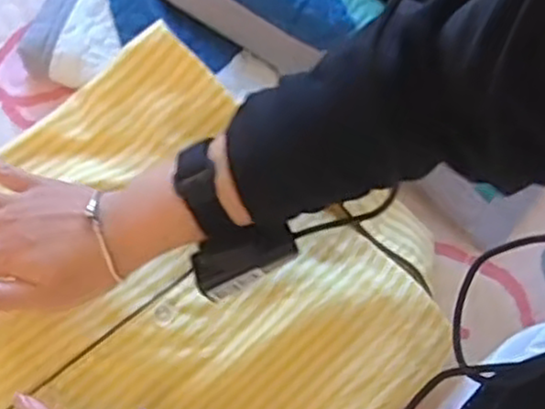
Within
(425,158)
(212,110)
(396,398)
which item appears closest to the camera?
(425,158)

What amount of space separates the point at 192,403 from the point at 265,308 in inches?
3.18

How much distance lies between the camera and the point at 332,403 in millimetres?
490

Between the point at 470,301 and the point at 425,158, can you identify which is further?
the point at 470,301

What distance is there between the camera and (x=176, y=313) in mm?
503

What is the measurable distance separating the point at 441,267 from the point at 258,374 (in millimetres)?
163

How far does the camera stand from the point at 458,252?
55.9 cm

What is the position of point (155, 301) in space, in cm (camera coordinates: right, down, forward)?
(-8.1, 6.8, 50.6)

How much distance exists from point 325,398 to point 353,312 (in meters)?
0.062

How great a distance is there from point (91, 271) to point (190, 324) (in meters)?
0.088

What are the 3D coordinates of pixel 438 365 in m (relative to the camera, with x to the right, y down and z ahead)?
(0.113, 0.110, 0.495)

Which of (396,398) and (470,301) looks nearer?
(396,398)

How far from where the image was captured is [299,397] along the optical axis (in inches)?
19.34

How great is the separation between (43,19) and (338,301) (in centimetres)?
32.5

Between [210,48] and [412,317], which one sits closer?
[412,317]

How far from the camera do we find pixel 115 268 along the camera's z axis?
449mm

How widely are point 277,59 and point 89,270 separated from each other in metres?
0.235

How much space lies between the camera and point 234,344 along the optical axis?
1.632 feet

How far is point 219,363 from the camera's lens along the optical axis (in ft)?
1.614

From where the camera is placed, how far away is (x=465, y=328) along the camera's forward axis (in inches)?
21.47

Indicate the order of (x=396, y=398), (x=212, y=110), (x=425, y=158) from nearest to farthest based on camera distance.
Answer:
1. (x=425, y=158)
2. (x=396, y=398)
3. (x=212, y=110)

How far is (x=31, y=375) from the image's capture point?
0.476m

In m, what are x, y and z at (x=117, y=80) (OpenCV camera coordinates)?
(-0.115, -0.092, 0.549)
